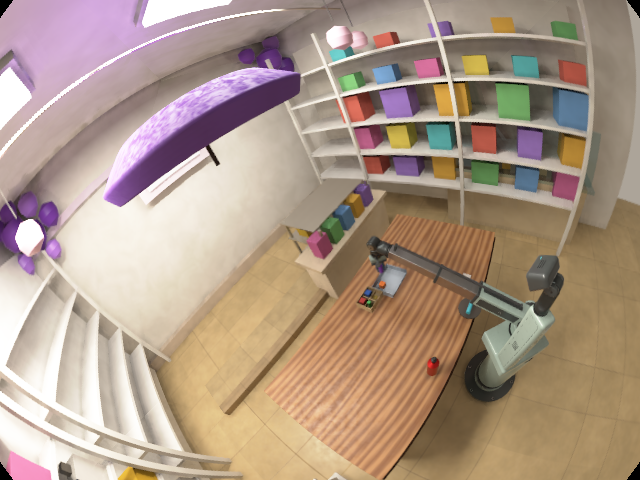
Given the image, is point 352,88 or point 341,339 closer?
point 341,339

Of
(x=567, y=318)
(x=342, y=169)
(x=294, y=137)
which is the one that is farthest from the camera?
(x=294, y=137)

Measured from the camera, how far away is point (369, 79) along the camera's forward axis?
100.31 inches

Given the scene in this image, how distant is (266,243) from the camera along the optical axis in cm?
388.4

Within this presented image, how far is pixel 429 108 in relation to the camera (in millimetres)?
2213

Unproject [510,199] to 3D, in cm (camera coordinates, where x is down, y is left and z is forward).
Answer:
(-47.0, -221.1, 206.9)

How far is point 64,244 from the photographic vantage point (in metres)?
1.625

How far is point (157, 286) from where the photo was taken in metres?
2.700

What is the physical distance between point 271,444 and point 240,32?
462.2 cm

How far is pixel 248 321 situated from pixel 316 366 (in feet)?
6.147

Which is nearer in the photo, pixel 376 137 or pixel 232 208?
pixel 376 137

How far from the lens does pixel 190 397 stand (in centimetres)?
220.0

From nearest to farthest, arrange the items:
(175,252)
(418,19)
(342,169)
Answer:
(418,19), (175,252), (342,169)

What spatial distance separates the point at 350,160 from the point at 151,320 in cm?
404.2

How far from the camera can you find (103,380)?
1.380m

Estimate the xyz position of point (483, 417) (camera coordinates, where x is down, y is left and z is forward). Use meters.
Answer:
(1.412, -1.301, 1.158)

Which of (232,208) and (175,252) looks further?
(232,208)

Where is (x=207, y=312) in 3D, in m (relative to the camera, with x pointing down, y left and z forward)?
(1.135, 1.761, 3.268)

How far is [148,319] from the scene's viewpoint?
2.627 m

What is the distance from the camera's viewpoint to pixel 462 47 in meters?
1.549

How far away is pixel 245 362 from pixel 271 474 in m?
1.288

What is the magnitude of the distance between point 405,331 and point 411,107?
84.87 inches

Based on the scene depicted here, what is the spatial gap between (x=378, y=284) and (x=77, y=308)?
3.640 metres
